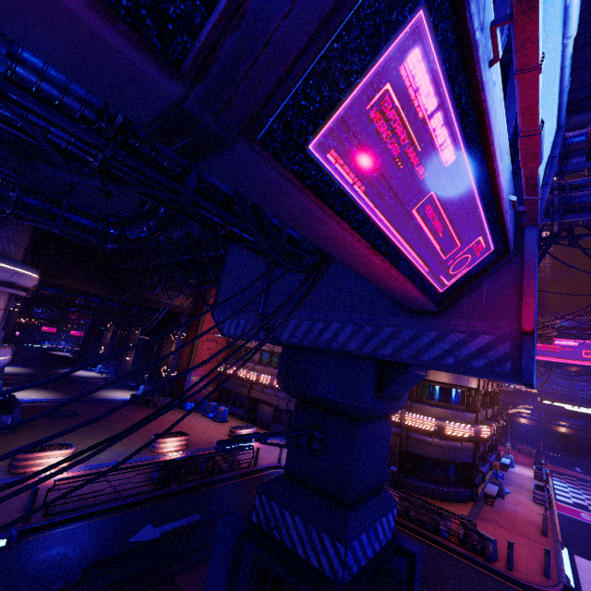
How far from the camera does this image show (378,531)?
23.9 feet

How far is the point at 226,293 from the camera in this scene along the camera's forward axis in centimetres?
1170

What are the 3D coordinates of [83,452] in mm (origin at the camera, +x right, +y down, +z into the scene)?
(-1551, 1145, 2162)

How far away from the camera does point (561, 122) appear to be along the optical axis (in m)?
4.12

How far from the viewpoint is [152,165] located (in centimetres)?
557

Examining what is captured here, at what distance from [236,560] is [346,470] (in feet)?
11.6

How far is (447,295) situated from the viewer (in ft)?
16.7

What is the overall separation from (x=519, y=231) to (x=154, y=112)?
5.53 m

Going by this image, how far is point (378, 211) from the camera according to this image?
9.19ft

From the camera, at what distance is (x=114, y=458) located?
15984 mm

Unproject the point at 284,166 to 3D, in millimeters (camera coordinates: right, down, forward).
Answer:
(-74, -899, 2062)

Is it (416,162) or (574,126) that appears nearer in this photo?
(416,162)

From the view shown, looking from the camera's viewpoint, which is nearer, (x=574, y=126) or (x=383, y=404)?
(x=383, y=404)

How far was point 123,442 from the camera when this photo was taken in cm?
1830

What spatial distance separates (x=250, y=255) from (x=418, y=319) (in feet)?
24.3

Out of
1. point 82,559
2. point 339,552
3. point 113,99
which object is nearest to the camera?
point 113,99

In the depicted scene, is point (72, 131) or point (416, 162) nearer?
point (416, 162)

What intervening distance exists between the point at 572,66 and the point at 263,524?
1813 centimetres

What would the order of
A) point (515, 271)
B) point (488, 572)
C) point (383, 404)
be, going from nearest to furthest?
point (515, 271), point (383, 404), point (488, 572)

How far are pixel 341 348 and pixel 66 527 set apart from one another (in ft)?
39.6

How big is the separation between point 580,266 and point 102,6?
346 feet

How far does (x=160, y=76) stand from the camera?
1396mm

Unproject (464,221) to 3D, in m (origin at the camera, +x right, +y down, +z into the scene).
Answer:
(2.05, -0.90, 3.60)
